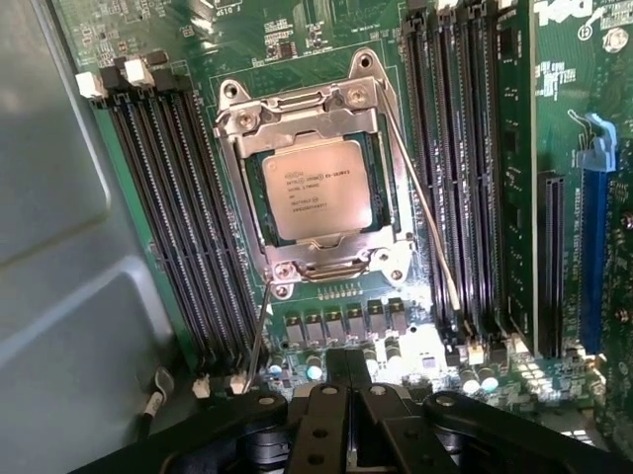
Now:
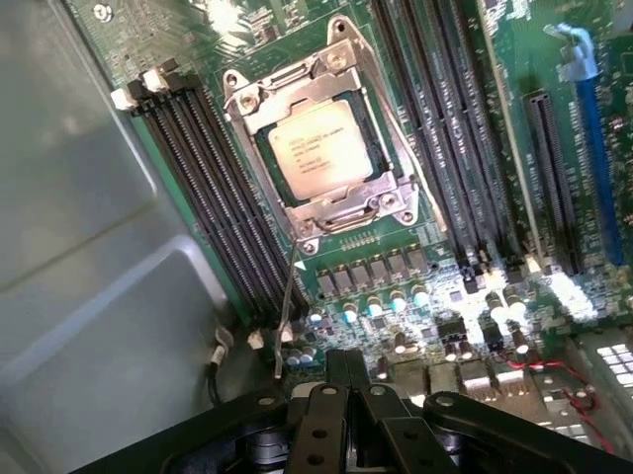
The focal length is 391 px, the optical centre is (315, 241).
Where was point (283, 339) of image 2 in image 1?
[233, 387]
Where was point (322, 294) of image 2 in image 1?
[287, 343]
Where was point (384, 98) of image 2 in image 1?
[399, 147]
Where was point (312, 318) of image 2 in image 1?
[270, 368]
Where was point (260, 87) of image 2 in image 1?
[263, 107]
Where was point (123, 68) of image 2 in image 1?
[94, 47]
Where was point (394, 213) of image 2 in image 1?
[383, 270]
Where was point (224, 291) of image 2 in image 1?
[170, 325]
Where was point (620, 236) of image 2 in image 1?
[602, 327]
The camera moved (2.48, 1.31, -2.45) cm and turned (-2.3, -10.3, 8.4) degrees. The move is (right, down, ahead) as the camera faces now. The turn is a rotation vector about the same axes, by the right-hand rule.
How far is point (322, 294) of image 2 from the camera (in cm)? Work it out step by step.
Same point in image 1: (287, 343)
Lens distortion: small
Corrected for the turn = (287, 343) rotated by (2.3, 10.3, -8.4) degrees = (371, 325)
Disparity in x = 371 - 322 = 49 px
Pixels from centre = 371 - 315 = 56 px
Depth = (focal length * move right - pixels from centre * move ahead) / disparity = (391 * 2.48 - 56 * (-2.45)) / 49 = (969.68 - (-137.2)) / 49 = 1106.88 / 49 = 22.6 cm
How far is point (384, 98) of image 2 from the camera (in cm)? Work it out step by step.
Same point in image 1: (399, 147)
Lens distortion: small
Corrected for the turn = (399, 147) rotated by (2.3, 10.3, -8.4) degrees = (460, 107)
Disparity in x = 460 - 384 = 76 px
Pixels from centre = 460 - 315 = 145 px
Depth = (focal length * move right - pixels from centre * move ahead) / disparity = (391 * 2.48 - 145 * (-2.45)) / 76 = (969.68 - (-355.25)) / 76 = 1324.93 / 76 = 17.4 cm
